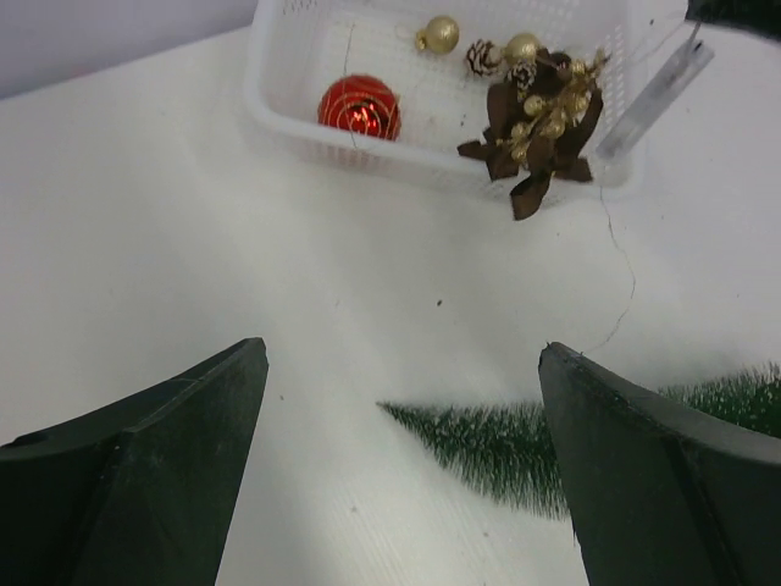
**Question:** To the gripper's fingertips, which is closer: the gold ball at pixel (532, 106) or the red bauble at pixel (359, 104)?
**Answer:** The gold ball

**Question:** Going by the photo, to move the gold ball at pixel (532, 106) to where the basket at pixel (308, 43) is, would you go right or left?
**Answer:** Left

**Question:** Does a forward move of 70 cm leave the gripper's fingertips short of the basket at pixel (308, 43)? (yes/no)
**Answer:** No

